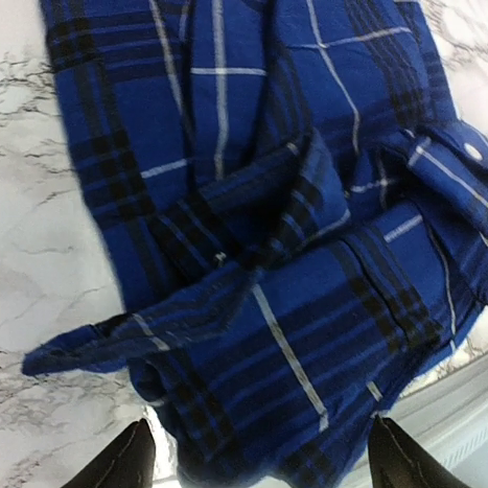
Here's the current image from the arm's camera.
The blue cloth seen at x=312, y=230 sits 85 millimeters from the gripper's fingertips.
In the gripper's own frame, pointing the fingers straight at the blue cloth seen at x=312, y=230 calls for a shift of 21 millimeters to the right and 37 millimeters up.
